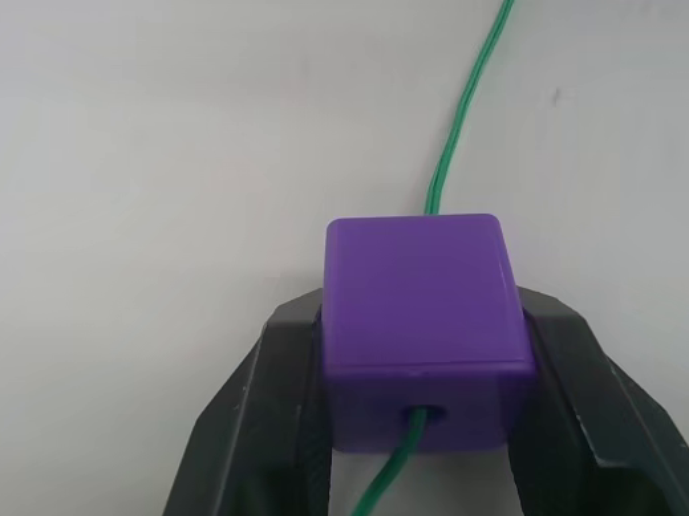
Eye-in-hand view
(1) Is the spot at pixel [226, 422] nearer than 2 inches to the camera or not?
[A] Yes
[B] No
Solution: [B]
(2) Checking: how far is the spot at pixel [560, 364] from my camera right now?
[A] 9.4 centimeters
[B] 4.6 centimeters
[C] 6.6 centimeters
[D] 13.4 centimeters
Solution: [C]
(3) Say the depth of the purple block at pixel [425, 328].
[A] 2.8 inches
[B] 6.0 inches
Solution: [A]
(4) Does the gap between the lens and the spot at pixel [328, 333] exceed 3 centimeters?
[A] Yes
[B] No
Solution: [A]
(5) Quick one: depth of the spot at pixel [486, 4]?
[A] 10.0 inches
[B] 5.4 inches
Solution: [B]
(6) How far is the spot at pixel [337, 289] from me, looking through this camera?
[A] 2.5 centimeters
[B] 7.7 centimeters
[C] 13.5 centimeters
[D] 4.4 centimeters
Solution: [B]
